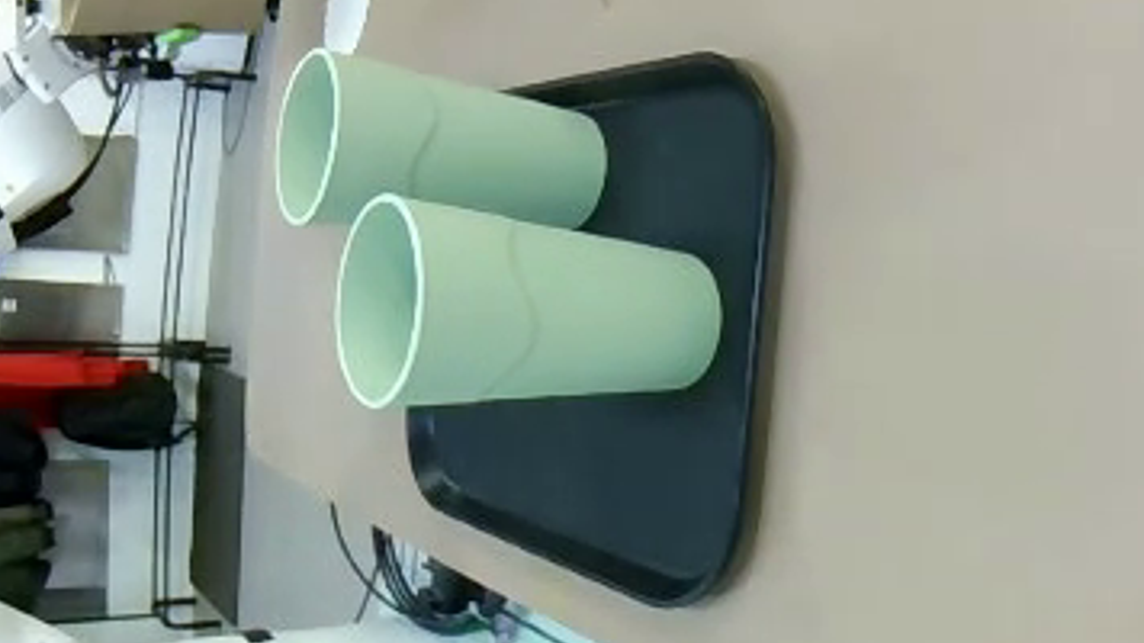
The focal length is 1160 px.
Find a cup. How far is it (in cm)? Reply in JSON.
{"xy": [464, 303], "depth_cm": 44.2}
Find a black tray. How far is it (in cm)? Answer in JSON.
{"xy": [621, 487], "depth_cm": 59.9}
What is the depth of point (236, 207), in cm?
400.5
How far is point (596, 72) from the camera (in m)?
0.604
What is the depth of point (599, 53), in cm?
62.0
